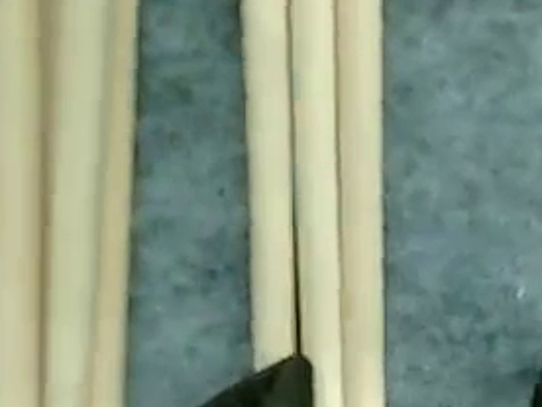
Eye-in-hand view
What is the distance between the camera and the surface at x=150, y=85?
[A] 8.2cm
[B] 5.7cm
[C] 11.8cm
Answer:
C
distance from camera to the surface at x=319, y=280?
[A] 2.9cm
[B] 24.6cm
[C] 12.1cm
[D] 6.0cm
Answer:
C
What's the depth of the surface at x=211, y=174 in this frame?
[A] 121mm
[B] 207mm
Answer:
A
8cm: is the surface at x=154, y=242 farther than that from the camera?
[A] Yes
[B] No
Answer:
A
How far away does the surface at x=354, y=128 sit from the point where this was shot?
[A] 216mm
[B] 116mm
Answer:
B
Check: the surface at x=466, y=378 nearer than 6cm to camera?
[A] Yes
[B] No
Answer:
B
